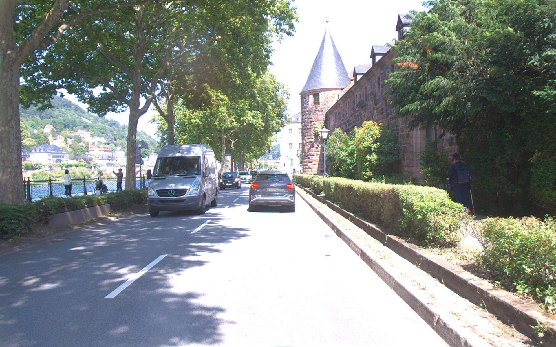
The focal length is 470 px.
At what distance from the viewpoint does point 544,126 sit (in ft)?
35.2

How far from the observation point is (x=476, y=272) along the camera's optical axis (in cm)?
552

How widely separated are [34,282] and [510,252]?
20.6 ft

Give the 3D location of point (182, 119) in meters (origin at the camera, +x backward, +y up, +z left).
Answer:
(-66.45, 6.93, 14.28)

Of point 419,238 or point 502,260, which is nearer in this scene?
point 502,260

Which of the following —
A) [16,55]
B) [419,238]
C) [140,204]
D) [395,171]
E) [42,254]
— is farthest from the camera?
[395,171]

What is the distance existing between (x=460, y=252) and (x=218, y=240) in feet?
17.8

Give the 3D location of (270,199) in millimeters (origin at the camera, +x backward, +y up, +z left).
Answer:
(-17031, -1001, 420)

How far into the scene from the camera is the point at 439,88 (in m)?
12.2

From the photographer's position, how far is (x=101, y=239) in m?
11.4

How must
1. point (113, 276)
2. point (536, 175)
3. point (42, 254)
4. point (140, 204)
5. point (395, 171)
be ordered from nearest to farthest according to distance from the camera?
point (113, 276), point (42, 254), point (536, 175), point (140, 204), point (395, 171)

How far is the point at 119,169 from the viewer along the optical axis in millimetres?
32094

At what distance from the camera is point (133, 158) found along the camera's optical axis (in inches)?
1071

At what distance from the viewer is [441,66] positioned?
13653 mm

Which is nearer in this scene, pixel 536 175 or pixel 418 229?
pixel 418 229

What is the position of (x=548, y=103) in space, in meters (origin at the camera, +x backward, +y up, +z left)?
(-10.09, 1.38, -5.73)

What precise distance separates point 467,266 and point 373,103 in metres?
31.5

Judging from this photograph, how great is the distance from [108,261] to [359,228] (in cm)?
575

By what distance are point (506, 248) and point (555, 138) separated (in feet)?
21.3

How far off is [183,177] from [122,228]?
4.05 metres

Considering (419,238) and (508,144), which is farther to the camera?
(508,144)

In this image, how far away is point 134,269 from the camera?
730 cm

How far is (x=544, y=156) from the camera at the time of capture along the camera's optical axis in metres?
10.7
